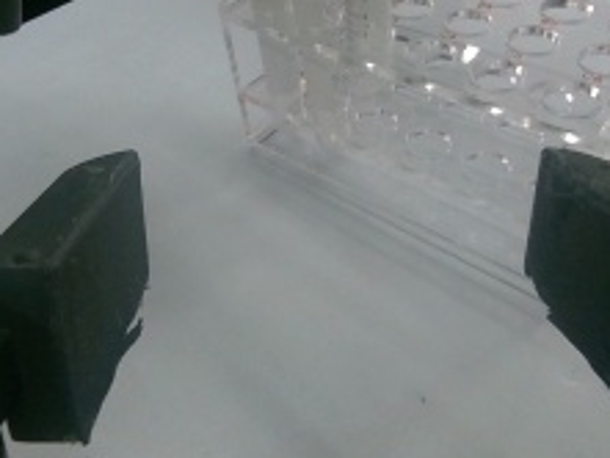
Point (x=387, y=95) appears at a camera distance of 20.5 centimetres.
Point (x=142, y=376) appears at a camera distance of 20.4 centimetres.
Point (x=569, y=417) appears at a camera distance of 18.0 centimetres.
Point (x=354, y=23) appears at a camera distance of 19.9 centimetres.
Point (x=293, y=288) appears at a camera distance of 22.3 centimetres.
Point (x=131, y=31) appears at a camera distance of 38.1 centimetres.
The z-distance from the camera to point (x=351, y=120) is 22.8 centimetres.
